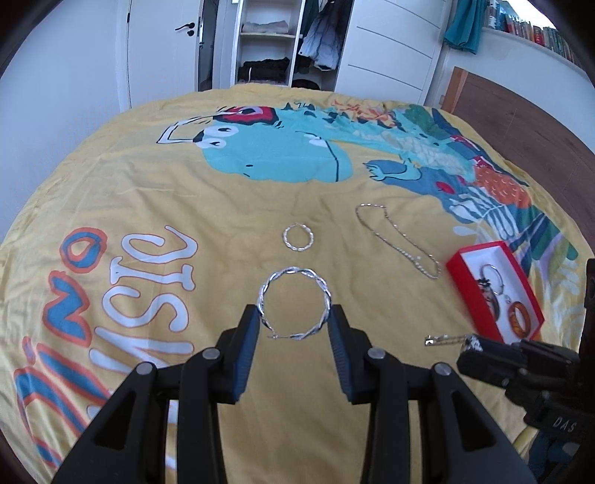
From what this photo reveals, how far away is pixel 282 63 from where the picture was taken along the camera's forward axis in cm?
113.4

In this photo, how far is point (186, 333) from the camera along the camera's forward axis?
0.656 ft

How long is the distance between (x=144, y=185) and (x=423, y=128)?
1.099 meters

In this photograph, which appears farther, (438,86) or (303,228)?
(438,86)

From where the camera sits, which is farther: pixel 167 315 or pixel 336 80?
pixel 336 80

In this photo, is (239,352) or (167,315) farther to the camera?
(167,315)

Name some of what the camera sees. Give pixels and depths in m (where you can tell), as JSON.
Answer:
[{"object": "twisted silver hoop", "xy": [295, 303]}, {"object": "yellow bedspread", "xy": [185, 194], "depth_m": 0.328}]

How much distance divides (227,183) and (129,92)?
5.403 feet

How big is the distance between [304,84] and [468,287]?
1.753 meters

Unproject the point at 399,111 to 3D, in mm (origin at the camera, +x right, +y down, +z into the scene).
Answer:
(521, -697, 898)

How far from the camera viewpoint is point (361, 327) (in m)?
0.240

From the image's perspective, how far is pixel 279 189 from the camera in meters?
0.368

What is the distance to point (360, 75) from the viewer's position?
1.121 meters

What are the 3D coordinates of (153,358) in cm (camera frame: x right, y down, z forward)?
(-13.5, 10.2, 17.2)

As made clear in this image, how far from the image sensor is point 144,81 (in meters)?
0.997

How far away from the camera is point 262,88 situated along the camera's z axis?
0.823 meters

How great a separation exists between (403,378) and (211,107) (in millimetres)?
870

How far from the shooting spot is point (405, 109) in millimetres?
894
